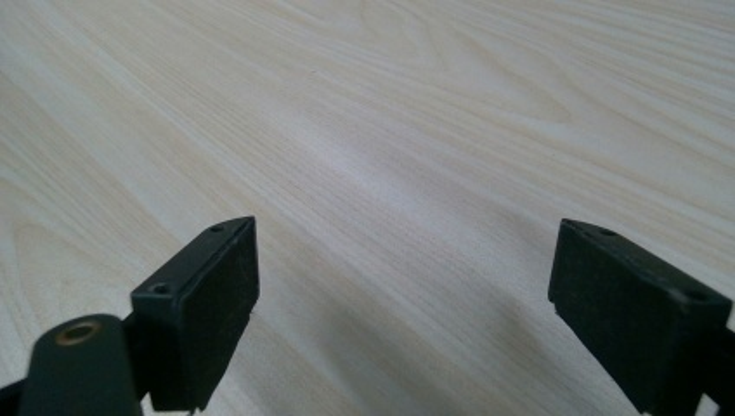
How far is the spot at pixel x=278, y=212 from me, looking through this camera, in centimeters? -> 14.1 cm
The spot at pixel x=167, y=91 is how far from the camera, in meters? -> 0.177 m
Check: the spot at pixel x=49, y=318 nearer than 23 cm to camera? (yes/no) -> Yes
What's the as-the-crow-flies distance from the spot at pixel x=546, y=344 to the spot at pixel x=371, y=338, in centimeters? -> 5.2 cm
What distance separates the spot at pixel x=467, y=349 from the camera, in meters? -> 0.113 m
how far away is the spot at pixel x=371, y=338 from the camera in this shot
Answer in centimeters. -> 11.7 cm
